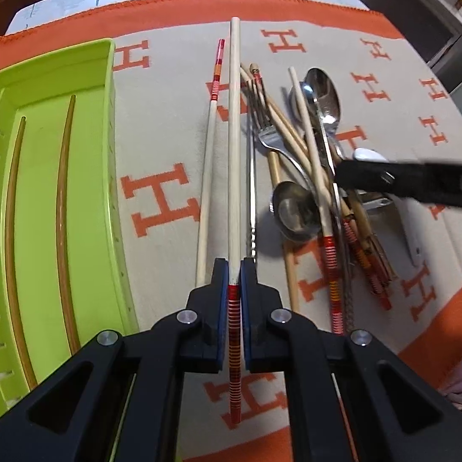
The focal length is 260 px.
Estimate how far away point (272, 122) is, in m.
0.202
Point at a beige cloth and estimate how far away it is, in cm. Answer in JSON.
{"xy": [166, 132], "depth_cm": 19.1}
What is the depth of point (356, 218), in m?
0.182
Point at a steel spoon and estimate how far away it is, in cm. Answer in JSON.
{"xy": [322, 98], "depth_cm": 21.2}
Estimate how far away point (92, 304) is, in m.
0.138
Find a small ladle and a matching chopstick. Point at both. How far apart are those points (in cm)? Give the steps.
Small ladle: pixel (295, 208), depth ≈ 17.0 cm
Matching chopstick: pixel (209, 165), depth ≈ 18.7 cm
Difference in the image plane ≈ 6.6 cm
Depth difference = 18.7 - 17.0 = 1.7 cm
Total distance = √(difference in the image plane² + depth difference²) = √(6.6² + 1.7²) = 6.8 cm
